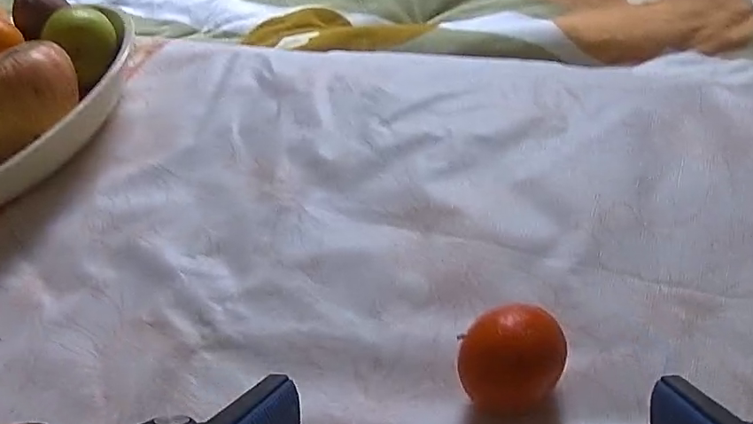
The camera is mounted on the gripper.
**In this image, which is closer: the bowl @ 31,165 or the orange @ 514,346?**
orange

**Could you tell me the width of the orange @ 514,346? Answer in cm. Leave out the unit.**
3.5

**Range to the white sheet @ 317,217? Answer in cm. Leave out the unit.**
28.6

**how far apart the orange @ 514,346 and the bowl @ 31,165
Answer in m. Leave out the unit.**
0.270

